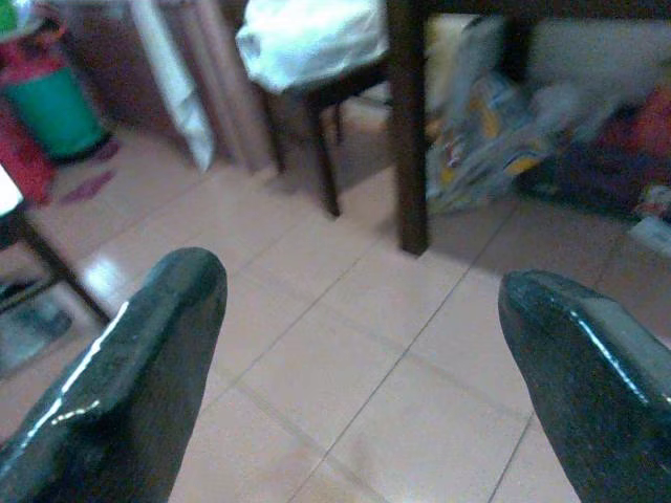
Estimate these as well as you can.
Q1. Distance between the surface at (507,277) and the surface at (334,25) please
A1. Around 114.0 centimetres

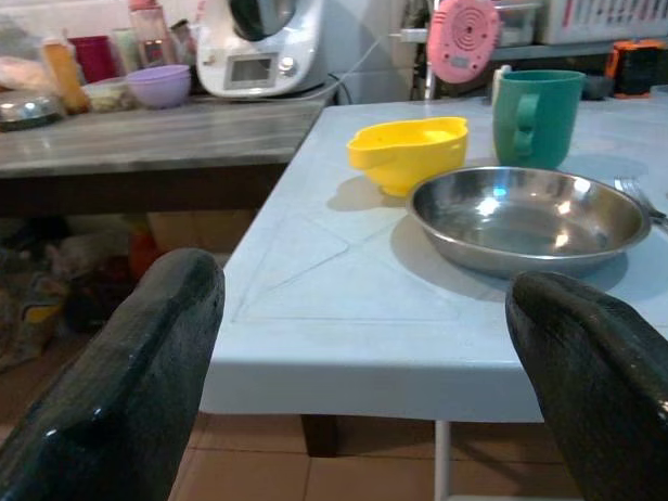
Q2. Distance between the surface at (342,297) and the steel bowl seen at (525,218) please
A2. Around 17.0 centimetres

